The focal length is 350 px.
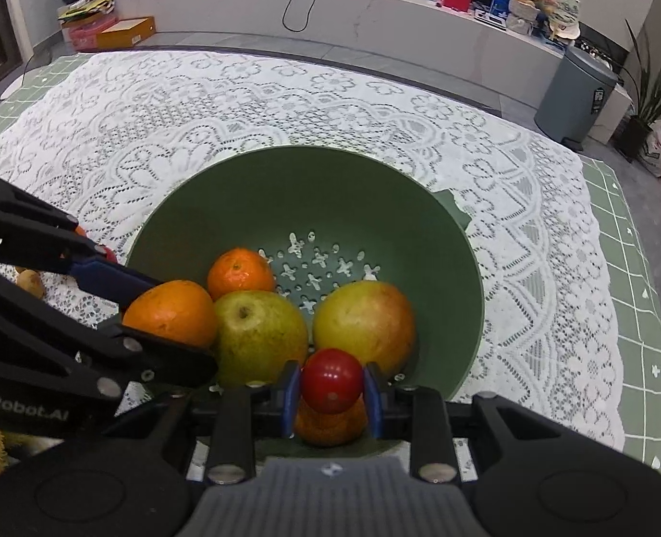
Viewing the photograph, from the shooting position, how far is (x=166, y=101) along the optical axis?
1.361 feet

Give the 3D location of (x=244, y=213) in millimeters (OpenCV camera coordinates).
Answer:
(-62, -40, 256)

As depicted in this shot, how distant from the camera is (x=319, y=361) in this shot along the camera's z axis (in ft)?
0.460

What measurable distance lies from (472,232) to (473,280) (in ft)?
0.479

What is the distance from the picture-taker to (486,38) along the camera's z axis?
4.014 feet

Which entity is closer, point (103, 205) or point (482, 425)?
point (482, 425)

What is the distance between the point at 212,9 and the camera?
1.440 m

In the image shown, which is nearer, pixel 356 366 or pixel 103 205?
pixel 356 366

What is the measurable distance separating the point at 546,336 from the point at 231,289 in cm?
25.4

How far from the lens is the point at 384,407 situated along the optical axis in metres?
0.101

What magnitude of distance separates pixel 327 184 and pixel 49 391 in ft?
0.737

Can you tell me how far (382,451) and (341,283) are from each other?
0.159m

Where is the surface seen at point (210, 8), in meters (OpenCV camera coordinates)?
(-0.619, -1.359, 1.434)

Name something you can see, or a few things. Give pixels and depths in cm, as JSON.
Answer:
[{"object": "large orange", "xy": [170, 311], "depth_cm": 13.6}, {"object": "green perforated bowl", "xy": [289, 192], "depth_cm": 26.1}, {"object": "red cherry tomato", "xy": [331, 381], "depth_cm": 13.4}, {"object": "brown fruit", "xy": [31, 283], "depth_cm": 22.7}, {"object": "yellow-red apple", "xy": [365, 322], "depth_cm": 19.4}, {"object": "green apple", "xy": [261, 329], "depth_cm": 17.7}]

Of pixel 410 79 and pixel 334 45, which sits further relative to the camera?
pixel 334 45

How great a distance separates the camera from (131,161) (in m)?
0.343

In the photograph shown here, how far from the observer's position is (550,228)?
1.115ft

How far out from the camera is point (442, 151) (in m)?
0.388
